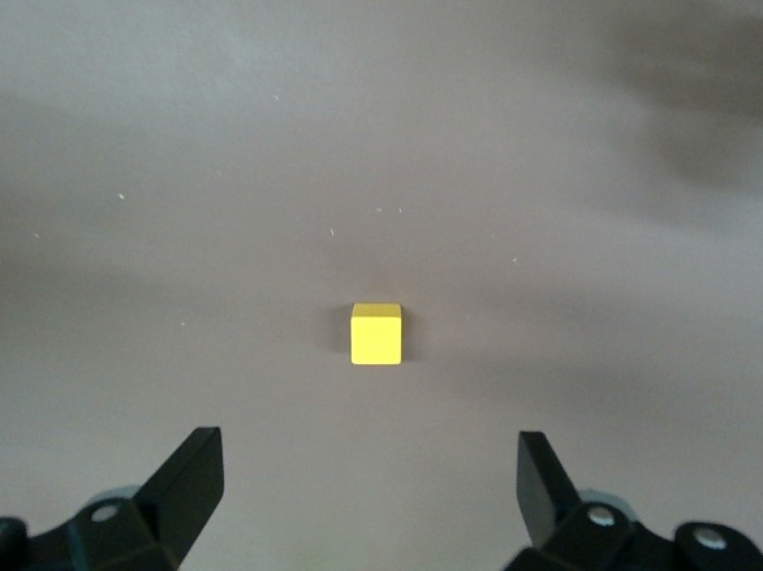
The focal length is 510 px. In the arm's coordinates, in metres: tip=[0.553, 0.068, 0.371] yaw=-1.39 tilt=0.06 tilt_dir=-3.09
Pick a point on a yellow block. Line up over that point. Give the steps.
Yellow block: at (374, 323)
Where the gripper would land: (396, 257)
Offset right in the image ~ -0.023 m
Offset up in the image ~ -0.059 m
Image right, in the arm's axes = (cos(yaw), sin(yaw)) = (cos(-1.39), sin(-1.39)) = (0.180, -0.984)
Image up, in the arm's axes = (-sin(yaw), cos(yaw)) = (0.984, 0.180)
Move = offset right * image right + offset up * image up = -0.023 * (0.180, -0.984) + (-0.059) * (0.984, 0.180) = (-0.062, 0.012) m
Goal = tip + move = (0.553, 0.068) + (-0.062, 0.012) = (0.491, 0.080) m
Length of the move = sqrt((-0.062)**2 + 0.012**2) = 0.063 m
Lined up already (within 0.02 m)? 0.063 >= 0.02, so no
